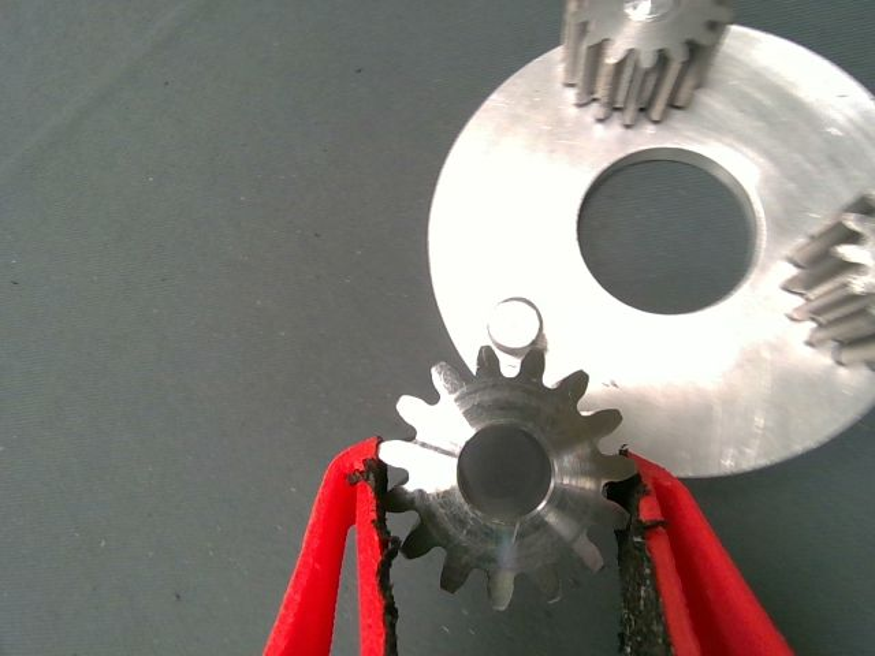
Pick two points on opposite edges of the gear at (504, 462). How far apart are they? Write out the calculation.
Physical span ≈ 3.5 cm
Edges: (477, 363), (537, 583)
Span in pixels = √((537 − 477)² + (583 − 363)²) = 228 px
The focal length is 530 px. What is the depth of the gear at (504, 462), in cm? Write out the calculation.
Depth = focal length × physical span ÷ span in pixels = 530 × 3.5 ÷ 228 = 8.1 cm
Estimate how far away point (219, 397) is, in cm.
16.4
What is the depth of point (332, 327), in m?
0.163
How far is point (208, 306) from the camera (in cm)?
17.0
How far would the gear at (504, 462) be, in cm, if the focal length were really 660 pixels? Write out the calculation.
Depth = focal length × physical span ÷ span in pixels = 660 × 3.5 ÷ 228 = 10.1 cm
